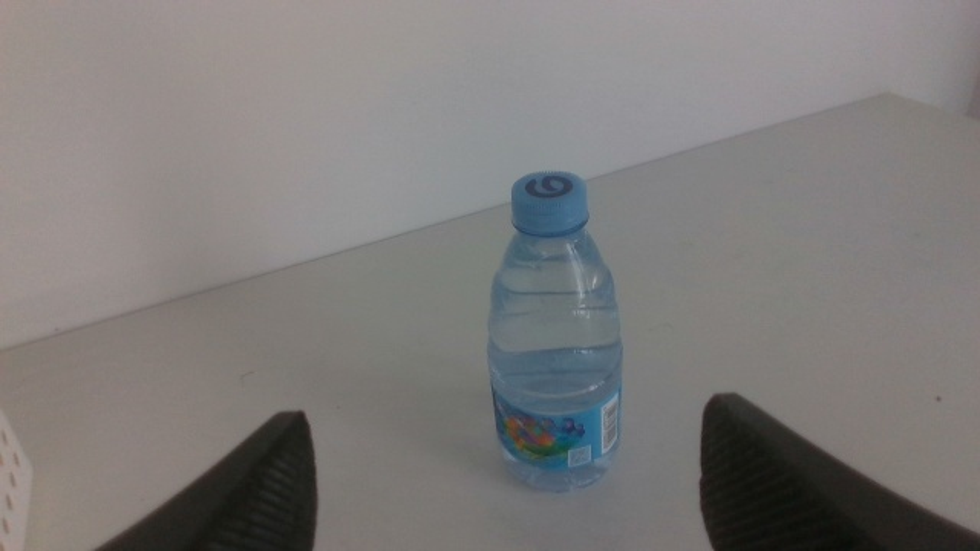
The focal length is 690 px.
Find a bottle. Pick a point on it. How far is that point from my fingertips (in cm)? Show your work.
Where the fingertips would meet: pixel (519, 444), depth ≈ 11.9 cm
Bottle: pixel (559, 345), depth ≈ 30.5 cm
Forward = object depth - fingertip depth = 30.5 - 11.9 = 18.6 cm
Right of the fingertips ≈ 2.4 cm
Down from the fingertips ≈ 0.1 cm
Straight-line distance = √(forward² + right² + down²) = √(18.6² + 2.4² + 0.1²) = 18.8 cm
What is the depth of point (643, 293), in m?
0.504
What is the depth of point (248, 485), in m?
0.090
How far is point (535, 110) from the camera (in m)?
0.581
